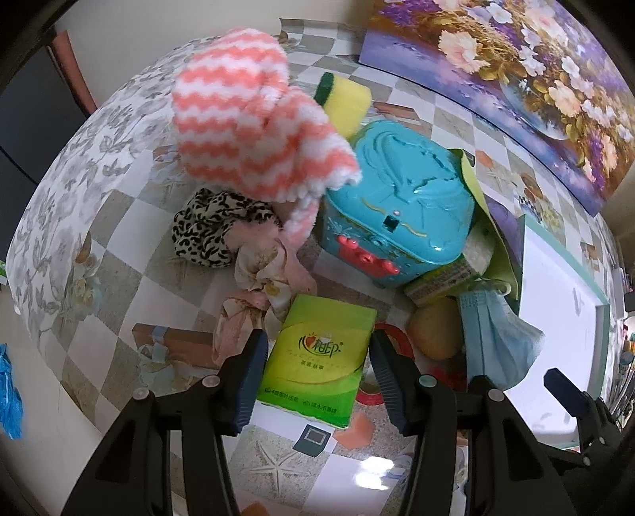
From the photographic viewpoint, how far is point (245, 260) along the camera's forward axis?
5.46 inches

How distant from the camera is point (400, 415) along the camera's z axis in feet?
0.225

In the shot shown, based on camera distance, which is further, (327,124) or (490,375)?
(490,375)

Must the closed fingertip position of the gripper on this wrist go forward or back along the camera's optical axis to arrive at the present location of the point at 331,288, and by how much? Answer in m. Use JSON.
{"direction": "forward", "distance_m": 0.051}

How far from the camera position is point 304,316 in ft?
0.407

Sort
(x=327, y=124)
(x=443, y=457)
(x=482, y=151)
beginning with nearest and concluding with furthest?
(x=443, y=457), (x=327, y=124), (x=482, y=151)

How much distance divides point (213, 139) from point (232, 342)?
130 millimetres

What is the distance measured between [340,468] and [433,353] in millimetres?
114

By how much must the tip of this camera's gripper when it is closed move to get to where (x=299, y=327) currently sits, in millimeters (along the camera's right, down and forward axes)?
(-8, -7, -10)

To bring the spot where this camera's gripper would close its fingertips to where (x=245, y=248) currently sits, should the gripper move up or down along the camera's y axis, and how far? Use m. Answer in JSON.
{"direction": "up", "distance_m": 0.049}

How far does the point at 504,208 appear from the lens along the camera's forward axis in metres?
0.129

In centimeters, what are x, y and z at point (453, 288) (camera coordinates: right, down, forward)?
(8.9, 1.0, 14.0)

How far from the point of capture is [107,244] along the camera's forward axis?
0.178 m

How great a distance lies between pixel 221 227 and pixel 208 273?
0.041 metres

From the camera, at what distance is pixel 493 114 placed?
25.9 cm

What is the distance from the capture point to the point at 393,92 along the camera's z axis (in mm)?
266

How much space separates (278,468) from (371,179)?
0.201 metres

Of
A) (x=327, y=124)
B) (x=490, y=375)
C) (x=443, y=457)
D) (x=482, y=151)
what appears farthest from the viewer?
(x=482, y=151)

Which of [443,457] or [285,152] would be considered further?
[285,152]

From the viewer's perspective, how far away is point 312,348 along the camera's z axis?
114 mm

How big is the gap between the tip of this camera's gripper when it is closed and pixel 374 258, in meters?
0.058

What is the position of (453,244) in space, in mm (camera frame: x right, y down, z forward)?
(67, -14, 105)

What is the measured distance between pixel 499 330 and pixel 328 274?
0.449 feet

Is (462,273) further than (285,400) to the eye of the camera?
Yes

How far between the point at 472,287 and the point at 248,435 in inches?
7.63

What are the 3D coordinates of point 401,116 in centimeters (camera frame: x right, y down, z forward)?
(10.8, -19.8, 24.8)

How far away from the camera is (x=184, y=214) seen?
0.546 feet
